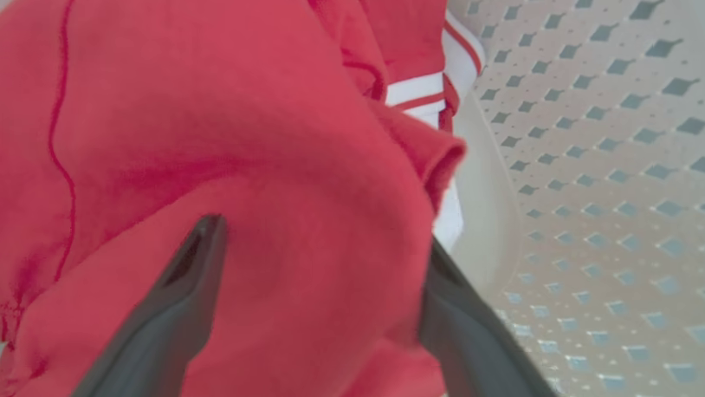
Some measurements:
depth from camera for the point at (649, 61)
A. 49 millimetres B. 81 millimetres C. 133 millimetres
C. 133 millimetres
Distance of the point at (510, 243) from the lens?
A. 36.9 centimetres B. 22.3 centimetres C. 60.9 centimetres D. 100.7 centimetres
B. 22.3 centimetres
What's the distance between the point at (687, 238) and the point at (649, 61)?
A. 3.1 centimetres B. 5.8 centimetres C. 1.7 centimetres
B. 5.8 centimetres
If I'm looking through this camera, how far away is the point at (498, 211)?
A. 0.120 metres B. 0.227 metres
B. 0.227 metres
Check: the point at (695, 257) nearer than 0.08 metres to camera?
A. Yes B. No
B. No
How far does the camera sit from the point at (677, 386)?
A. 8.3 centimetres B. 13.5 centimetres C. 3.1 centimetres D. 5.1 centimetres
B. 13.5 centimetres
